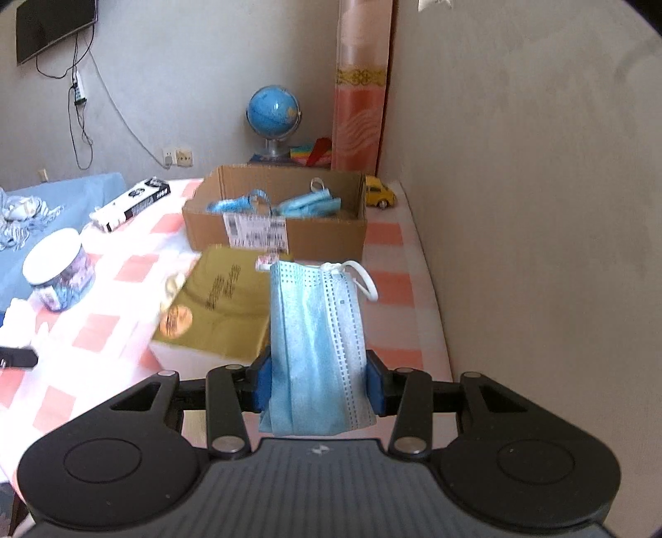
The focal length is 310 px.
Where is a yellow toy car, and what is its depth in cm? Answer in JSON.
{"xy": [380, 197], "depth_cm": 48.5}
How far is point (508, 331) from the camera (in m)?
0.191
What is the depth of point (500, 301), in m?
0.208
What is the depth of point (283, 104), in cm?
98.0
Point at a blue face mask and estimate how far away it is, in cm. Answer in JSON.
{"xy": [318, 344], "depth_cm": 12.8}
